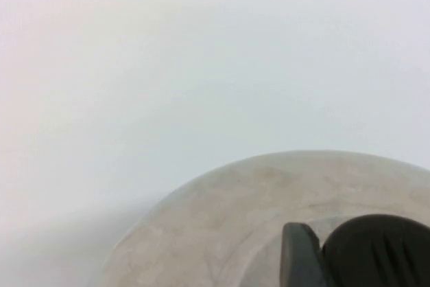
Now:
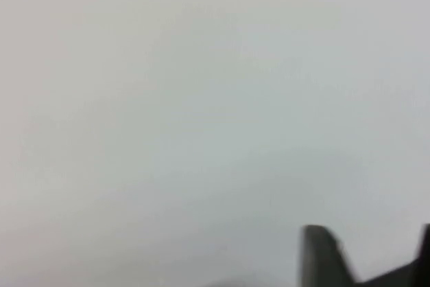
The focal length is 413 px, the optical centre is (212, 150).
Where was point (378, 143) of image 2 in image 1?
out of view
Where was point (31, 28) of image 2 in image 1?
out of view
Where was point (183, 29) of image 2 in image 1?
out of view
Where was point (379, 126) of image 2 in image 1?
out of view
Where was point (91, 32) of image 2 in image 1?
out of view
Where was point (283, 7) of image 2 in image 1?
out of view
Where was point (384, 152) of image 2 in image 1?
out of view
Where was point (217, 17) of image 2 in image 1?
out of view
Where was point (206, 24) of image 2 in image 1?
out of view
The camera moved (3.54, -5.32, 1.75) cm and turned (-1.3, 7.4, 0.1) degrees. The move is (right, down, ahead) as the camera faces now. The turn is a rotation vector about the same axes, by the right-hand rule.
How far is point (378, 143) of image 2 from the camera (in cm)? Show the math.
Match in image 1: out of view, so can't triangulate
Estimated depth ≈ 42.3 cm
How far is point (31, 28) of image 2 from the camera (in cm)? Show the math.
Match in image 1: out of view, so can't triangulate
Estimated depth ≈ 25.3 cm
